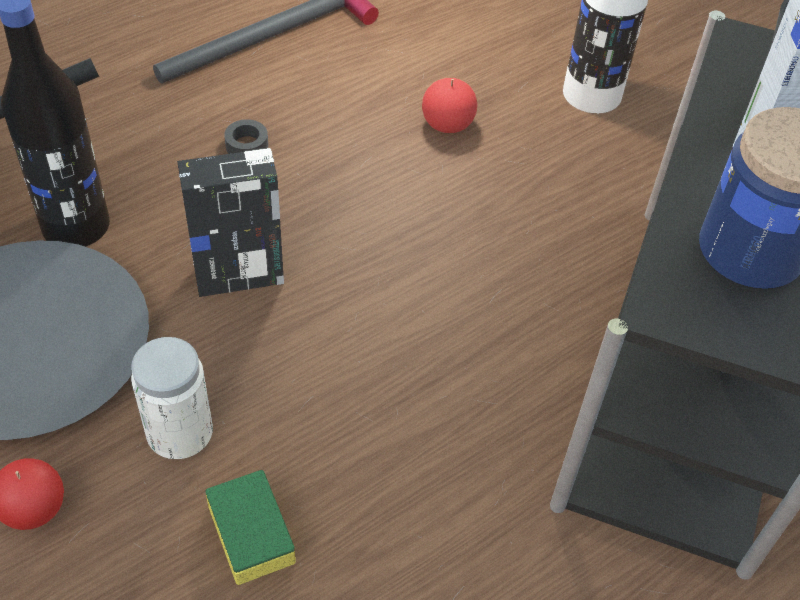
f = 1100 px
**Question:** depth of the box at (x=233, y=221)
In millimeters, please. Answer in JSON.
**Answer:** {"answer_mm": 1100}

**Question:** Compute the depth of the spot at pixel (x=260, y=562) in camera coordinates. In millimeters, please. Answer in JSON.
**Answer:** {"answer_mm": 963}

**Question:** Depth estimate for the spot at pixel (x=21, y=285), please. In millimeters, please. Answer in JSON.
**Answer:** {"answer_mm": 1173}

